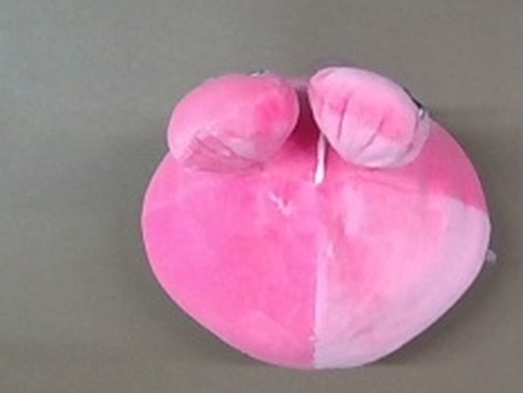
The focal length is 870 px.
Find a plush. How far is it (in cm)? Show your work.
Location: (316, 213)
Edges: (141, 217), (488, 217)
Size in pixels = 488 − 141 = 347 px
True size ≈ 18.5 cm
Distance from the camera = focal length × true size ÷ size in pixels = 870 × 18.5 ÷ 347 = 46.4 cm
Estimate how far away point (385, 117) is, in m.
0.370
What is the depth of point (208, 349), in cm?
55.4
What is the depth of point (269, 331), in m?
0.446
